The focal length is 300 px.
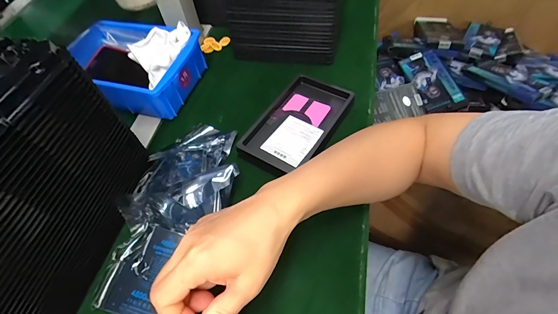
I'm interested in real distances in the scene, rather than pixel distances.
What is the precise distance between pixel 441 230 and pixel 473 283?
0.28 m

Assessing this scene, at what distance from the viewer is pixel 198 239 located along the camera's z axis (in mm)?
229

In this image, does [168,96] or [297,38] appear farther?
[297,38]

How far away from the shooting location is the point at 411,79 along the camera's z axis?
796 mm

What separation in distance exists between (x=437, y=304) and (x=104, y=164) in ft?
1.45

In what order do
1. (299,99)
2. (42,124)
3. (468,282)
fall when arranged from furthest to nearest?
(299,99), (468,282), (42,124)

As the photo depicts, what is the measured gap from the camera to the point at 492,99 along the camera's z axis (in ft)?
2.37

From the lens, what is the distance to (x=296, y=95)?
0.44 metres

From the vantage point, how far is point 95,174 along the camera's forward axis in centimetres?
31.6

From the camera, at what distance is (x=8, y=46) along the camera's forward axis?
27.7 centimetres

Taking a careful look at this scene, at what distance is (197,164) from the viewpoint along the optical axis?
38.7 cm

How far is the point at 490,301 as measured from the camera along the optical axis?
0.820 ft

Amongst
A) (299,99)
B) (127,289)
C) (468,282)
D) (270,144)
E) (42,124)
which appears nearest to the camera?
(42,124)

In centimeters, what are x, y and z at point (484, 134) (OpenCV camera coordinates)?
(18.2, -2.0, 26.8)

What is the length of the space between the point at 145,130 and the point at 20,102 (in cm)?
20.6

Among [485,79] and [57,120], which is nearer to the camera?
[57,120]

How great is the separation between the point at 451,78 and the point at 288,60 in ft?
1.61

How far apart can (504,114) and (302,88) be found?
0.863ft

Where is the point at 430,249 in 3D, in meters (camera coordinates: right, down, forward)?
(0.287, 0.175, 0.574)

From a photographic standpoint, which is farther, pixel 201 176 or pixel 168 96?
pixel 168 96

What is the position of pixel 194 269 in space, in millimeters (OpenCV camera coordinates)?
(-61, 81, 216)

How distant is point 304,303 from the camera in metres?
0.29

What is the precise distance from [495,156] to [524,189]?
0.03 m
